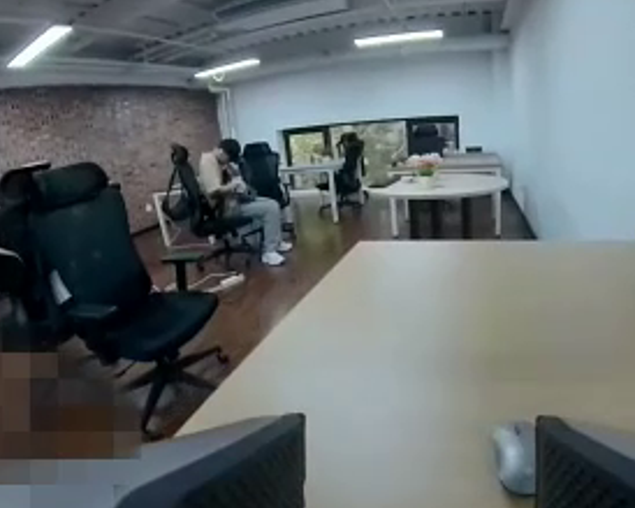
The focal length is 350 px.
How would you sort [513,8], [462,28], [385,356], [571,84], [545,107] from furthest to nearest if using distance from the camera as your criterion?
[462,28]
[513,8]
[545,107]
[571,84]
[385,356]

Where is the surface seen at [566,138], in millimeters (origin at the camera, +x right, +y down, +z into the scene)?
(1612, -802, 1856)

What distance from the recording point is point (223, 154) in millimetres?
3602

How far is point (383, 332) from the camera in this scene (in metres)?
0.67

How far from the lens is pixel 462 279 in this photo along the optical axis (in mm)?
823

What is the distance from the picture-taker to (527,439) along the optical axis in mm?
331

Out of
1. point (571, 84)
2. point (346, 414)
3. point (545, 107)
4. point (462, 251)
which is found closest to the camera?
point (346, 414)

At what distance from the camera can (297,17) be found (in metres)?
4.52

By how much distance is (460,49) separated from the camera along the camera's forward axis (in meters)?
5.26

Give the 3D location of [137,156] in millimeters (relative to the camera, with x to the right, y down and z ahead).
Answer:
(-3418, -1765, 6502)

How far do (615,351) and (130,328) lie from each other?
1820mm

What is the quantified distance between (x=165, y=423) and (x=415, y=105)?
5979mm

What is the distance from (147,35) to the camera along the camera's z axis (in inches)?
196.30

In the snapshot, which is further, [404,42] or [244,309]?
[404,42]

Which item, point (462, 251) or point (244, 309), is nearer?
point (462, 251)

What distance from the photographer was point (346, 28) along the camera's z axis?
582.9cm

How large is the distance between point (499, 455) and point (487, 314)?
14.29 inches

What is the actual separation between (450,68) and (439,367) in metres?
6.34

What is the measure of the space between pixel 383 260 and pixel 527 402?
2.198ft

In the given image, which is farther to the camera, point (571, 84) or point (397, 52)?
point (397, 52)

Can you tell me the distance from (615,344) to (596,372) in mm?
98

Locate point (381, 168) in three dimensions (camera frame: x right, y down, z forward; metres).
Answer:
(1.132, -1.600, 6.321)

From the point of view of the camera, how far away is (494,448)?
1.164 ft
